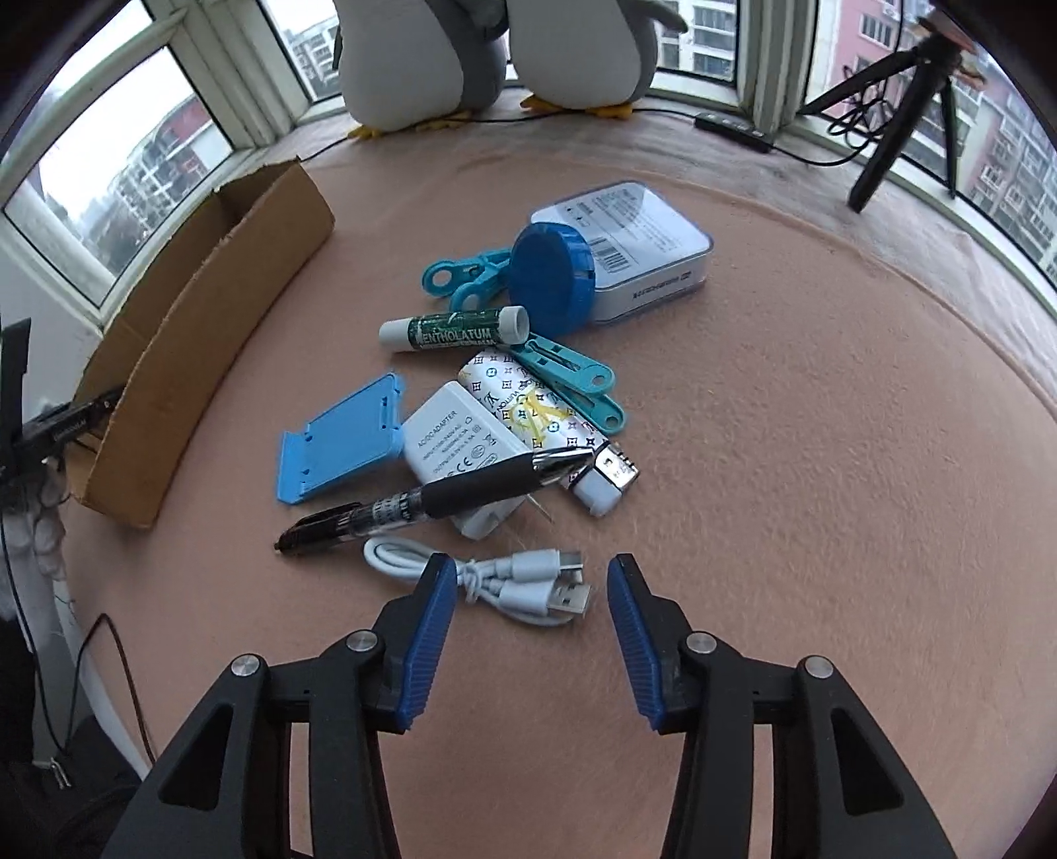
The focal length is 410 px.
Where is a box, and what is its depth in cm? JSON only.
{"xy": [647, 252], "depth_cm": 15.4}
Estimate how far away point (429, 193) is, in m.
0.236
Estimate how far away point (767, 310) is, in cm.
16.3
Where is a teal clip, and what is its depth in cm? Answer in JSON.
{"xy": [581, 380], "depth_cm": 13.5}
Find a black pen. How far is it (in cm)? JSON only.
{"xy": [526, 472], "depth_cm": 11.1}
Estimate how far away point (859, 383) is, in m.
0.143
